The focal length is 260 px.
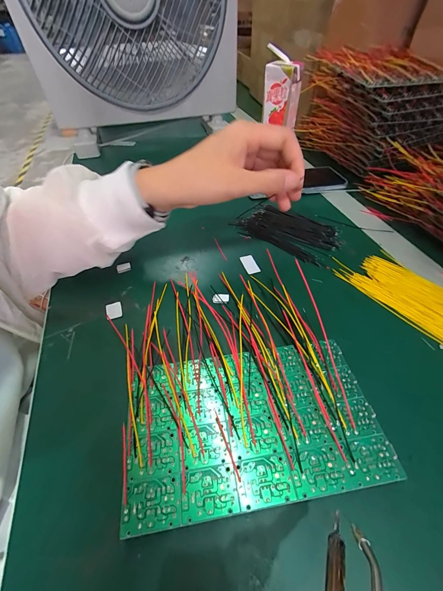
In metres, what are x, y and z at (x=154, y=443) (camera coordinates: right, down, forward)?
(-0.046, 0.101, 0.177)

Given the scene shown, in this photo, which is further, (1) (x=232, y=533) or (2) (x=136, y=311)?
(2) (x=136, y=311)

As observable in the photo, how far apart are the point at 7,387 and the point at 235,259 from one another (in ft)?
0.816

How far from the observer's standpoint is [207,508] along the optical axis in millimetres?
154

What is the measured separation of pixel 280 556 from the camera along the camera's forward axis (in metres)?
0.151

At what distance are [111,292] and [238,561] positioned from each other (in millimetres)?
249

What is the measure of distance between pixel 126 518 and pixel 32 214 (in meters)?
0.255

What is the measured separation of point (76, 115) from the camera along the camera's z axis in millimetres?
502

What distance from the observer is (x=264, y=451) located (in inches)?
6.77

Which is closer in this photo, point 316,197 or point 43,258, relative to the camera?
point 43,258

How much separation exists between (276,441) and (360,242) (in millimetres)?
265

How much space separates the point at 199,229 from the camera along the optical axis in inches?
14.08

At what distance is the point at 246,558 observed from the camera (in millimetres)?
150

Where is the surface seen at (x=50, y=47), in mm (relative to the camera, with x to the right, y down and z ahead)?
(-283, -411, 428)

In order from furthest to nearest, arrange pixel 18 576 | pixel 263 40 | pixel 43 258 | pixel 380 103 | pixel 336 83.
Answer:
pixel 263 40 > pixel 336 83 > pixel 380 103 > pixel 43 258 > pixel 18 576

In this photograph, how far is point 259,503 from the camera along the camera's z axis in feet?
0.508

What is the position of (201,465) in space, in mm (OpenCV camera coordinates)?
(-13, 111, 168)

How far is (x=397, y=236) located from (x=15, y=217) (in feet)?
1.403

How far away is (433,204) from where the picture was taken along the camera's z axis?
12.44 inches

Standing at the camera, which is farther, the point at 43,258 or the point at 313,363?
the point at 43,258

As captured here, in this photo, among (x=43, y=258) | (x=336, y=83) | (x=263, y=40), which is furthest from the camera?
(x=263, y=40)

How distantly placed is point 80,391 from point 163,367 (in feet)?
0.258

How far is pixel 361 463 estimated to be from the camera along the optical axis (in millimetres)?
164
